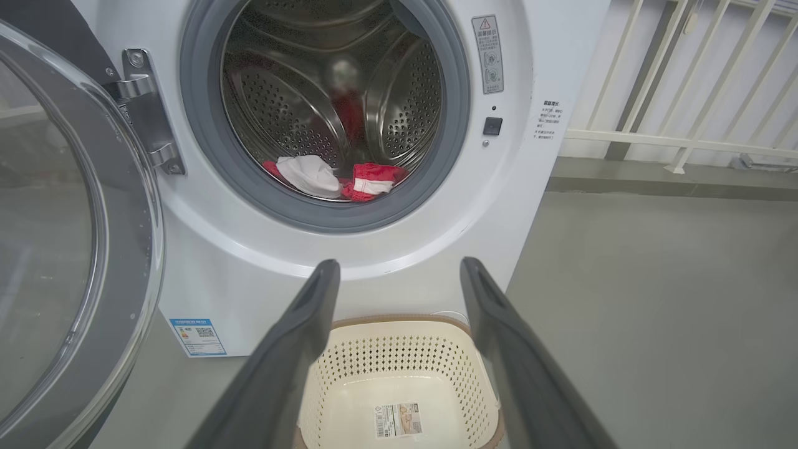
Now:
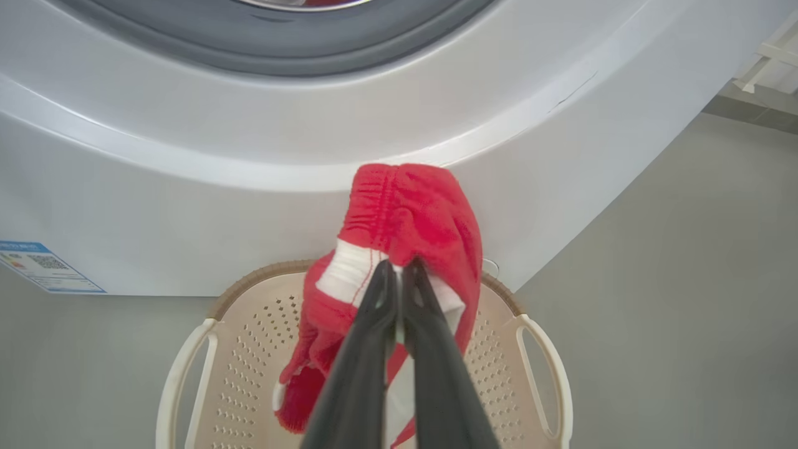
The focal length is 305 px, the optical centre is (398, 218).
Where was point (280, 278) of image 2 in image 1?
[336, 330]
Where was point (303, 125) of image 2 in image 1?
[357, 245]
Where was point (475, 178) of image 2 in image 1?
[439, 263]
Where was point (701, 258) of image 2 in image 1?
[646, 311]
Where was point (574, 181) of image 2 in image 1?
[490, 260]
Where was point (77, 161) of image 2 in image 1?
[257, 268]
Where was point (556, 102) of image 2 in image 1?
[464, 227]
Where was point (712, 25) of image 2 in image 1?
[514, 193]
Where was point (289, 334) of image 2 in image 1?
[341, 376]
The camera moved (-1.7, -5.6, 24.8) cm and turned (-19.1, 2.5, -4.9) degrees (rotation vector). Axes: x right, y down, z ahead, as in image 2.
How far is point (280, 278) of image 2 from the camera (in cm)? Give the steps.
In image 1: (336, 330)
Lens distortion: small
Without the rotation = (336, 330) rotated by (19.1, -2.5, 4.9) degrees = (321, 218)
Parallax in y = 218 - 278 = -60 px
Pixels from centre = 218 - 218 = 0 px
Depth = (focal length * move down - pixels from centre * move ahead) / parallax = (305 * (-5.6) - 0 * 24.8) / (-60) = (-1708 - 0) / (-60) = -1708 / (-60) = 28.5 cm
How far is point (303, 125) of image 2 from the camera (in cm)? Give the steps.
In image 1: (357, 245)
Lens distortion: small
Without the rotation = (357, 245) rotated by (19.1, -2.5, 4.9) degrees = (344, 137)
Parallax in x = 344 - 303 = 41 px
Pixels from centre = 344 - 398 = -54 px
Depth = (focal length * move right - pixels from centre * move ahead) / parallax = (305 * (-1.7) - (-54) * 24.8) / 41 = (-518.5 - (-1339.2)) / 41 = 820.7 / 41 = 20.0 cm
